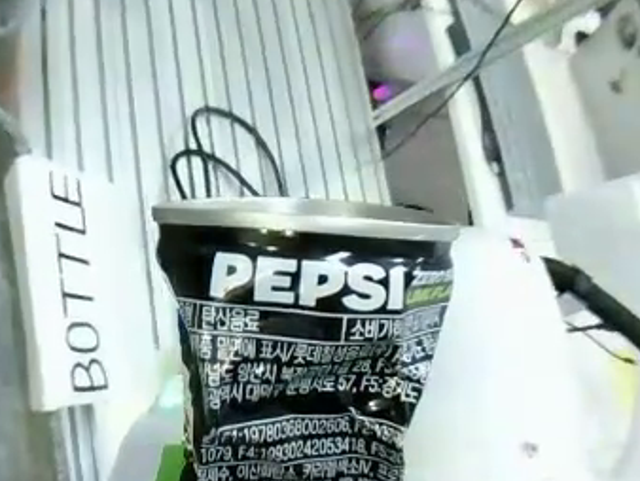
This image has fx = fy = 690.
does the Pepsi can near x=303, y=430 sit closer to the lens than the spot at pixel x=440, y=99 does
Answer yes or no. yes
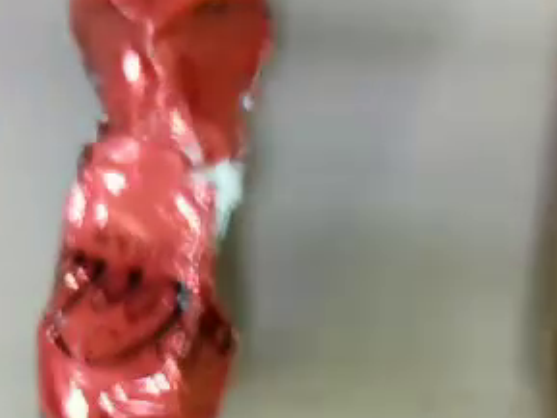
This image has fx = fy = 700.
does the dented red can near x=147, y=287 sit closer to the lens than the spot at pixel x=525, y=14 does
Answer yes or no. yes
